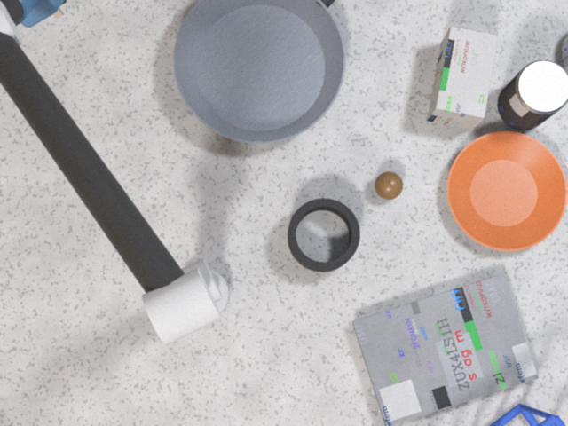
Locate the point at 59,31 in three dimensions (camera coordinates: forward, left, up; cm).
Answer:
(131.8, 32.4, 26.2)

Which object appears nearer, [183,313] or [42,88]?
[183,313]

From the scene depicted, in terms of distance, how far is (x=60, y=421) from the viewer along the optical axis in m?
1.252

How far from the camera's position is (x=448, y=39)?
124.0 centimetres

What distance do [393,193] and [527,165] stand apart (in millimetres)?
201

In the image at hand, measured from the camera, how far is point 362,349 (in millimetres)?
1245

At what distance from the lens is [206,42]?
1.313 metres

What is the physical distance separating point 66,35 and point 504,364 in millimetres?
772

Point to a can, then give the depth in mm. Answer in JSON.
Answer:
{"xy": [533, 95], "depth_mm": 1198}

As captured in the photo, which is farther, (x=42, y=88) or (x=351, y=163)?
(x=351, y=163)

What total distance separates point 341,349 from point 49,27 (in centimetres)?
62.2

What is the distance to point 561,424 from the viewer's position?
3.592ft

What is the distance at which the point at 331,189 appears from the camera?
1.293 m

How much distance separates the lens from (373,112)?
4.286ft

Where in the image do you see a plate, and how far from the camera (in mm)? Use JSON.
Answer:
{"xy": [507, 191], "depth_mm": 1290}

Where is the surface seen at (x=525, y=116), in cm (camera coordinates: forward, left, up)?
(122.9, -32.5, 13.0)

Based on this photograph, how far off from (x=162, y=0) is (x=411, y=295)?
553mm

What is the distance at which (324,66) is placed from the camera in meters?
1.310

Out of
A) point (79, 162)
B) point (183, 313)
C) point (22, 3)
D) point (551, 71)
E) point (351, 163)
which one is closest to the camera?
point (183, 313)
